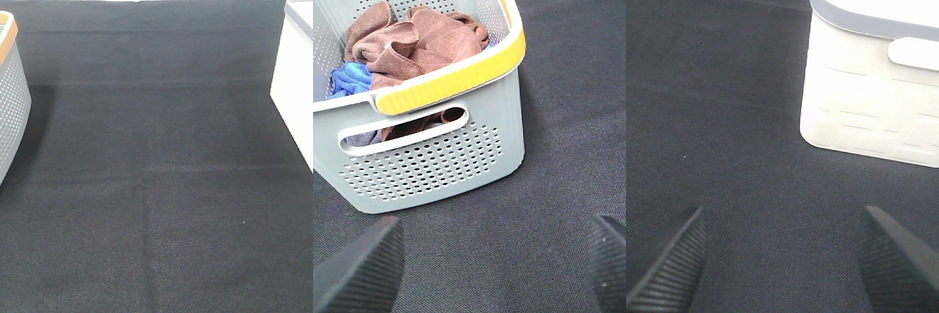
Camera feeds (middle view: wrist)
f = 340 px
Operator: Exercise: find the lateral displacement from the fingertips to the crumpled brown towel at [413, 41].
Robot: 10.7 centimetres left.
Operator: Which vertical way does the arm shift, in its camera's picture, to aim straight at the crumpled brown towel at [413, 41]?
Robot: Up.
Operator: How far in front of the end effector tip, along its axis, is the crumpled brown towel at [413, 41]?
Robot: ~40.1 centimetres.
